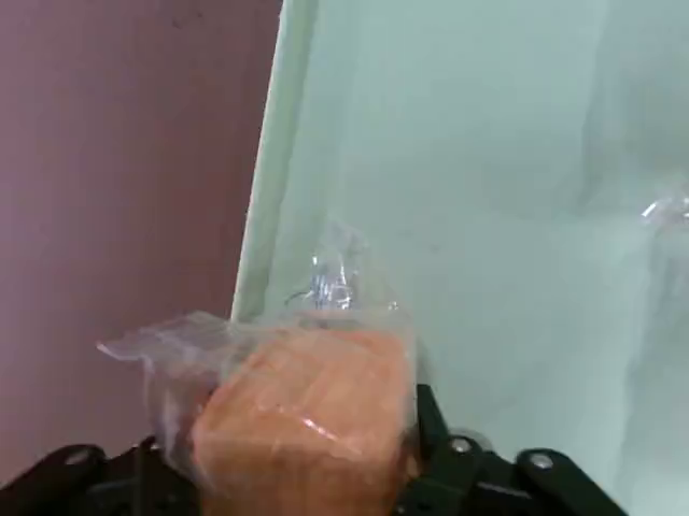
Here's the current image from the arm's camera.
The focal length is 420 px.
(1) Give the depth of pixel <370, 183> relative to the camera. Use cm.
Solution: 15.5
(2) What is the direct line distance between pixel <370, 183> and pixel <290, 358>? Use cm.
Solution: 7.2
(3) What is the distance between pixel <447, 237> and pixel <445, 247>, measured point to point? Use cm.
Solution: 0.4
(4) Estimate the true distance between pixel <543, 38> and pixel <480, 167>. Use cm.
Solution: 4.8
(5) Is pixel <290, 358> nearer to the camera than pixel <543, 38>, or the other way round?
Solution: pixel <290, 358>
(6) What's the range from the camera to pixel <447, 237>? Use cm.
Solution: 15.7
(7) Estimate depth: pixel <480, 167>. Use cm.
Solution: 15.2
